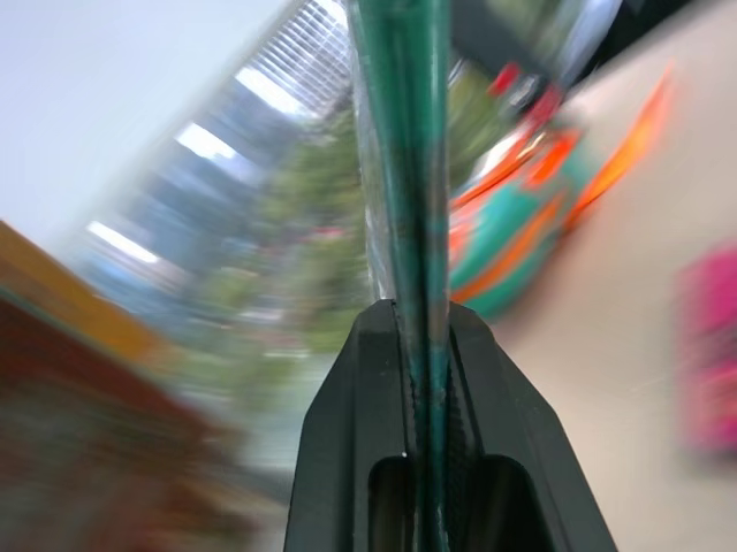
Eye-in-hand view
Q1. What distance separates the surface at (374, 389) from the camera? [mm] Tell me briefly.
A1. Estimated at 66mm.

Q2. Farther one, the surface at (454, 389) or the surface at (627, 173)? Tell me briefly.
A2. The surface at (627, 173).

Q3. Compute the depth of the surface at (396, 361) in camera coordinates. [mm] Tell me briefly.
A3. Close to 70mm.

